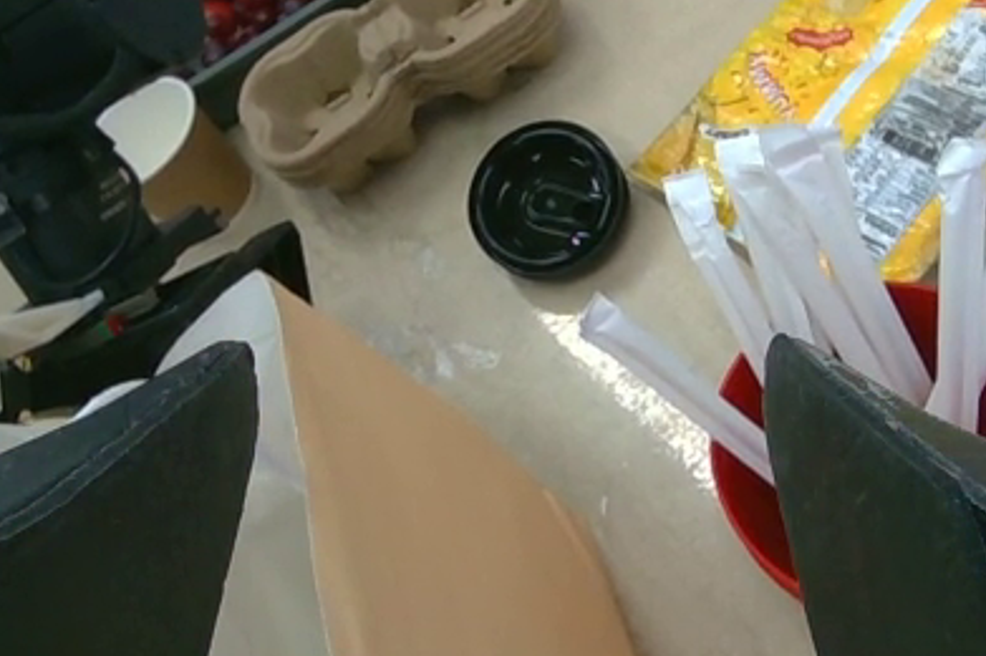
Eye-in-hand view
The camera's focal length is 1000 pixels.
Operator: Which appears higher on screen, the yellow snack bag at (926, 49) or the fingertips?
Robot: The yellow snack bag at (926, 49).
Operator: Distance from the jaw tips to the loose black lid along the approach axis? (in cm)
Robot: 30.1 centimetres.
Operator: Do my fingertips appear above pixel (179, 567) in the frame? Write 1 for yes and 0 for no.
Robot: 1.
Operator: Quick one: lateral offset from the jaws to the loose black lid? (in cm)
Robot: 1.9 centimetres right.
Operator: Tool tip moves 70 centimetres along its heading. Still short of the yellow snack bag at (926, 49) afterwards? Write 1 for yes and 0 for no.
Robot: 0
